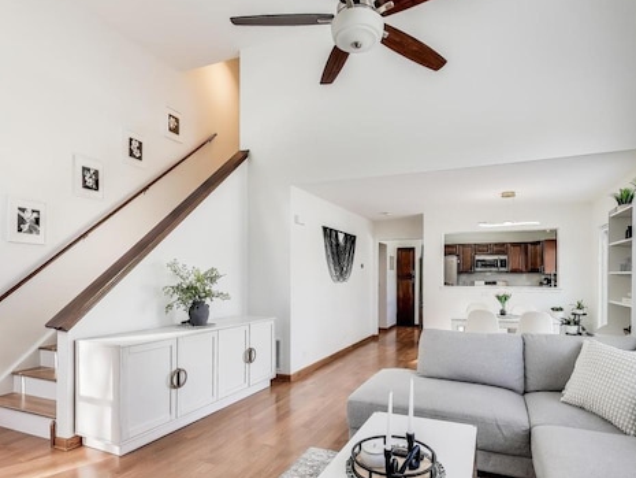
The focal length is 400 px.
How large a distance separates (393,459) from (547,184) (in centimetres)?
394

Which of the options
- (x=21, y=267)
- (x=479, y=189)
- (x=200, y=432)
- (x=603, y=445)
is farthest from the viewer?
(x=479, y=189)

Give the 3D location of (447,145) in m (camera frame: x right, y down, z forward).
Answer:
(1.28, -0.91, 3.93)

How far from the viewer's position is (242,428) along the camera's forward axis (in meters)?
3.34

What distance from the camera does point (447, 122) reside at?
154 inches

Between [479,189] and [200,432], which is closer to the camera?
[200,432]

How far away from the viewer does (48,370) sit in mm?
3901

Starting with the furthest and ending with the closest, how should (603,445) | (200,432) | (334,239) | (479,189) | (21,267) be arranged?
(334,239)
(479,189)
(21,267)
(200,432)
(603,445)

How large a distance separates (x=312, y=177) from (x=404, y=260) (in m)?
5.53

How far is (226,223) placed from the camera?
4.81 metres

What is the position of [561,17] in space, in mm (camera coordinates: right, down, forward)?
(2119, -1920, 3454)

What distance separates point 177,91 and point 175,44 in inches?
31.2

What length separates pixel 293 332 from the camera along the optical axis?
483cm

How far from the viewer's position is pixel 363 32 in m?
2.27

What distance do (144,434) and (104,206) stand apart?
9.18 ft

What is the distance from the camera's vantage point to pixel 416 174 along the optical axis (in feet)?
13.7

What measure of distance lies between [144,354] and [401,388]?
190cm

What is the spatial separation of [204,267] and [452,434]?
314cm

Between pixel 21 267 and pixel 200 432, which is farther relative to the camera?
pixel 21 267

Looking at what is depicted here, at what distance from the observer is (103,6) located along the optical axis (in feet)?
14.8

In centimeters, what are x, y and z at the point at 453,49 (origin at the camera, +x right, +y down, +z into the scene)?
(131, -181, 387)

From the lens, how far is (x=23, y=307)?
3.95 meters
